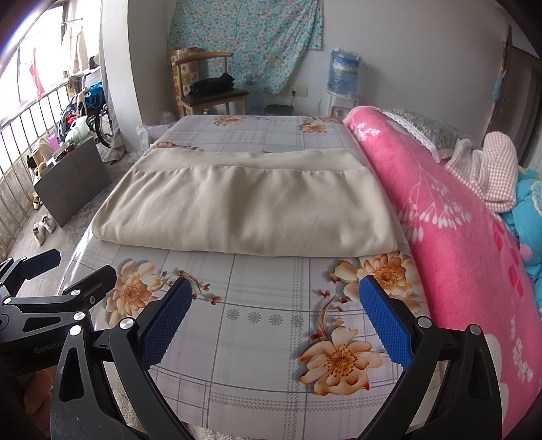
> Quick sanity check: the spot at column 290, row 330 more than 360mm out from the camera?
No.
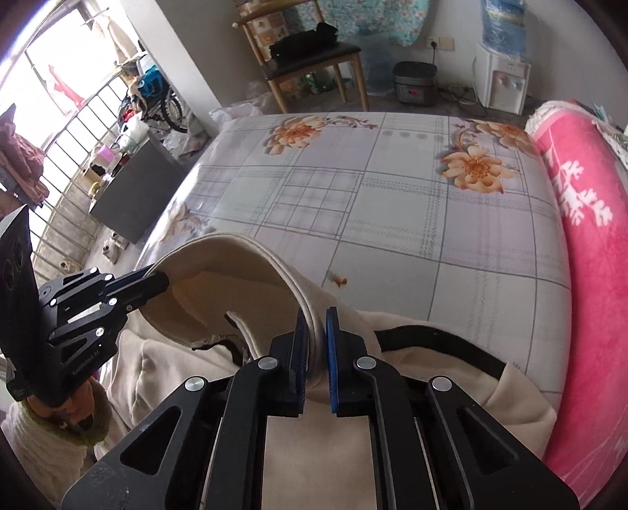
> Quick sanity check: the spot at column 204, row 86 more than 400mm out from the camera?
Yes.
